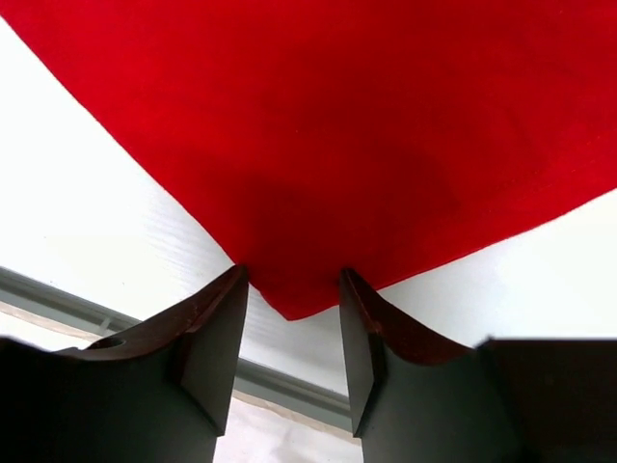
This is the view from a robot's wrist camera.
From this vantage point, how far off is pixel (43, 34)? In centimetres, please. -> The depth is 10.0 cm.
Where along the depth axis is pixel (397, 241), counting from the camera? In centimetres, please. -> It's 12.6 cm away.
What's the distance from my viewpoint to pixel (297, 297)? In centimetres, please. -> Around 15.3 cm.
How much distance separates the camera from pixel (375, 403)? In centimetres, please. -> It's about 8.1 cm away.
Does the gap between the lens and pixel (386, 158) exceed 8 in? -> no
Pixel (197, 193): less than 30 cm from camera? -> yes
